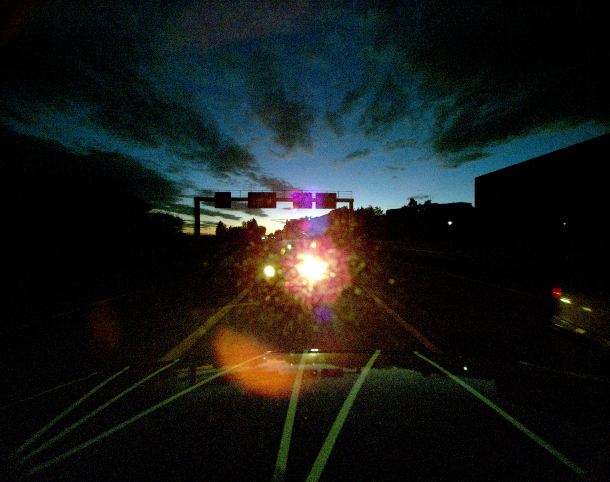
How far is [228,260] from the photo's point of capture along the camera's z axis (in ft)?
59.8

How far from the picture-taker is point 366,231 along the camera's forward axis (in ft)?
190

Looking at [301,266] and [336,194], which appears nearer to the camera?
[301,266]

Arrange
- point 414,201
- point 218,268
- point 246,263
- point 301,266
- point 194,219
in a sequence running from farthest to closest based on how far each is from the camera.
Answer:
point 414,201 > point 194,219 > point 246,263 > point 218,268 > point 301,266

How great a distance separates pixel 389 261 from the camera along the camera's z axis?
43.4ft

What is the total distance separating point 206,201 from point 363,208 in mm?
45310

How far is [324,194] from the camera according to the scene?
1171 inches

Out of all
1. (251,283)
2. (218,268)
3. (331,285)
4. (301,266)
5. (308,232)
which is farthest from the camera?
(308,232)

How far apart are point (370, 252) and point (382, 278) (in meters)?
11.8

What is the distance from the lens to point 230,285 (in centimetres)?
791

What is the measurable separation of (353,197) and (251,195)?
14.3m

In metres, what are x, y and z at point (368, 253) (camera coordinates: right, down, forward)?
(5.55, 0.91, 19.01)

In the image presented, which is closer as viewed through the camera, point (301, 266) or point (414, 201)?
point (301, 266)

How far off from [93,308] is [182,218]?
2563cm

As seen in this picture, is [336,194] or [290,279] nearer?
[290,279]

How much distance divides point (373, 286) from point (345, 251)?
15.5 metres

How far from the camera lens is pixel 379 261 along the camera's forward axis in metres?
13.3

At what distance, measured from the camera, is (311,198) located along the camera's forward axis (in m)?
29.8

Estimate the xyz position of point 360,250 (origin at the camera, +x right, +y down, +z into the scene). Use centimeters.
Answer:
(590, 74, 2333)

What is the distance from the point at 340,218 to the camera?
73.6 m

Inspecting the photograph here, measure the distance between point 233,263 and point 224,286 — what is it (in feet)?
24.8

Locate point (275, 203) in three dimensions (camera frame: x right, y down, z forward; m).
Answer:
(-4.32, -5.67, 30.41)

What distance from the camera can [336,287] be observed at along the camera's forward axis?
7107 millimetres
